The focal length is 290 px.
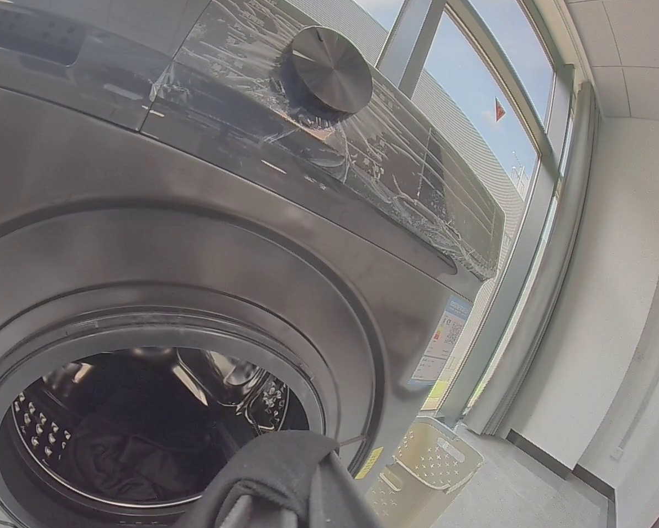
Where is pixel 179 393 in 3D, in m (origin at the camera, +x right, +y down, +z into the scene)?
(-0.268, 0.232, 0.444)

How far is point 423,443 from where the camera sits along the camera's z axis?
85.5 centimetres

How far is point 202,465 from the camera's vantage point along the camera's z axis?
0.359 metres

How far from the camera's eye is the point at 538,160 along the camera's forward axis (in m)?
1.822

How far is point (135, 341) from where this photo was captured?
14.5cm

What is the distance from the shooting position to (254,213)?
16.8cm

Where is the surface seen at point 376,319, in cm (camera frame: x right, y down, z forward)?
(4.2, 4.8, 24.9)

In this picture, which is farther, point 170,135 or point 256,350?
point 256,350

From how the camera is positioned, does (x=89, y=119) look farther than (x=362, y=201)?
No

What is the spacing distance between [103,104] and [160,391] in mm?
467

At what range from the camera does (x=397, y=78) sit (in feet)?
2.796

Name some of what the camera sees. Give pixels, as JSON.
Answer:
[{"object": "cloth", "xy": [264, 468]}]

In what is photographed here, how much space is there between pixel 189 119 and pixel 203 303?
10.9 centimetres

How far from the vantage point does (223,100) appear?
13.5 centimetres

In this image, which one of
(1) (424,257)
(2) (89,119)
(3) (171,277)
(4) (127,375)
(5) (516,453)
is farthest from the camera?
(5) (516,453)

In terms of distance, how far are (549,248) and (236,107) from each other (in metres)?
2.263

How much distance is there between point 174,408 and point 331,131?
19.28 inches

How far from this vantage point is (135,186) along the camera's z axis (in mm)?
128
